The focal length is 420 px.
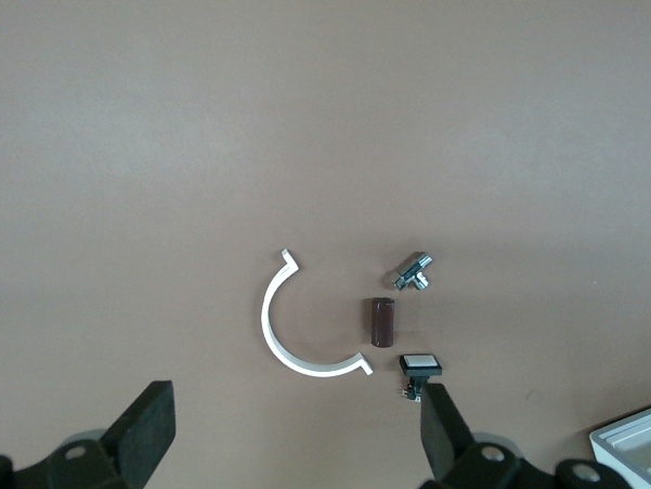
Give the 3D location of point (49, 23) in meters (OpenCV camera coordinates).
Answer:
(-0.324, -0.259, 0.489)

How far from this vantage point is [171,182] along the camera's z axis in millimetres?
526

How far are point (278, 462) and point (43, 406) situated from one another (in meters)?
0.33

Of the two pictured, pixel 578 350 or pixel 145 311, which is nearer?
pixel 145 311

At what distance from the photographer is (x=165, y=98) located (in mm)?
511

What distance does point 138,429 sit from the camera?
0.400ft

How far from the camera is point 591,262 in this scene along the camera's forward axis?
58.6 cm

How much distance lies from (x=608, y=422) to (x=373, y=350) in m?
0.38

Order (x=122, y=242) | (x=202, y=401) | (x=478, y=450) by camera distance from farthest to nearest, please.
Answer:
(x=202, y=401)
(x=122, y=242)
(x=478, y=450)

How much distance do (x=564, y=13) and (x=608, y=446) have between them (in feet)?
1.92

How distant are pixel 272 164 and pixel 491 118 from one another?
0.29m

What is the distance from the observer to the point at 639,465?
55.9cm

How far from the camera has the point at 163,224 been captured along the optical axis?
0.53m

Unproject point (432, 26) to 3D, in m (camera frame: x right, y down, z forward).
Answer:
(0.134, -0.272, 0.524)

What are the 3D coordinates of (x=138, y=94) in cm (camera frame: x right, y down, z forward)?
(-22.8, -18.2, 50.8)

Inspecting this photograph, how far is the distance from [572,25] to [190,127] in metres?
0.51

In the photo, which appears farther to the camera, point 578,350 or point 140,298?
point 578,350

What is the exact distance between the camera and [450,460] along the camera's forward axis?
116 millimetres

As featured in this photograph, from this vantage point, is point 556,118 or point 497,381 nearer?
point 556,118

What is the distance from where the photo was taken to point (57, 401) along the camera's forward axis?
1.814 ft

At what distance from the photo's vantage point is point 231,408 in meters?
0.57

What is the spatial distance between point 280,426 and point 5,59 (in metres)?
0.57

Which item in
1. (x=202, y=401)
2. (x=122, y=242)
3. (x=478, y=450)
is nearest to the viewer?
(x=478, y=450)
